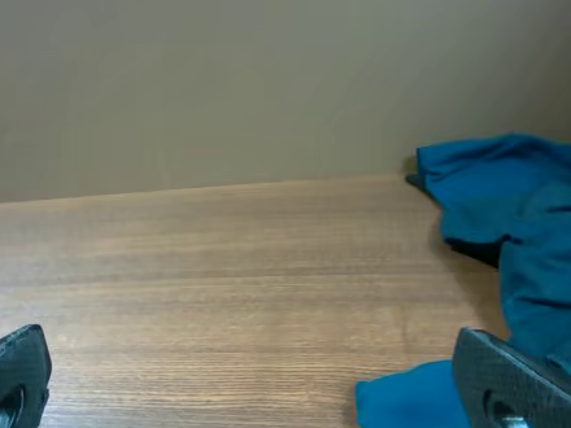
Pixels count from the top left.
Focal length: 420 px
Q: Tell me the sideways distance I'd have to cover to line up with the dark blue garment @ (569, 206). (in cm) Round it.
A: 28 cm to the right
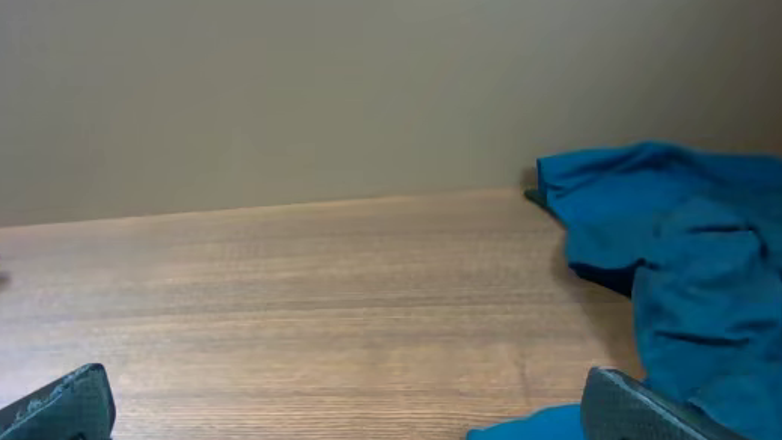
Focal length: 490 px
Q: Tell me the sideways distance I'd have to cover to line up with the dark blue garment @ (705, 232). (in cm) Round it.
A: 27 cm to the right
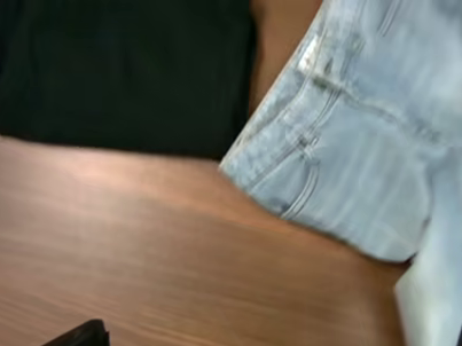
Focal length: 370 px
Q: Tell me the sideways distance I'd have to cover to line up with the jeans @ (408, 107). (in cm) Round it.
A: 16 cm to the right
